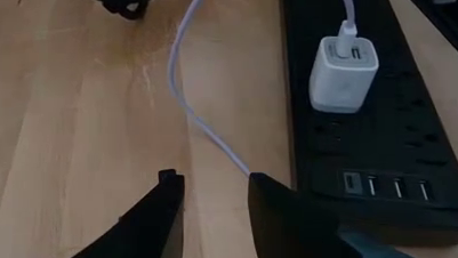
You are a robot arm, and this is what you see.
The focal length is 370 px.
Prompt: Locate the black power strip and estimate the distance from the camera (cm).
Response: 377,111, 25.6 cm

